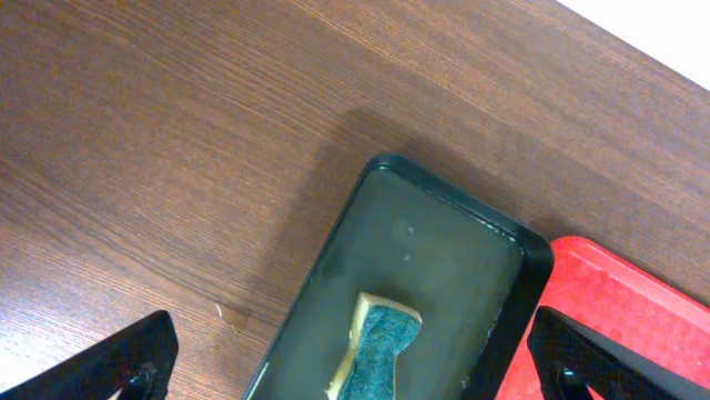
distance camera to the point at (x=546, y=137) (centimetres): 36.6
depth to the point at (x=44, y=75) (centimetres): 29.9
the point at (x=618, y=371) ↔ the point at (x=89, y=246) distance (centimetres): 35.4
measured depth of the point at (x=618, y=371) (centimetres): 6.5
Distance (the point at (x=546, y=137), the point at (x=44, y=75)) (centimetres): 46.2
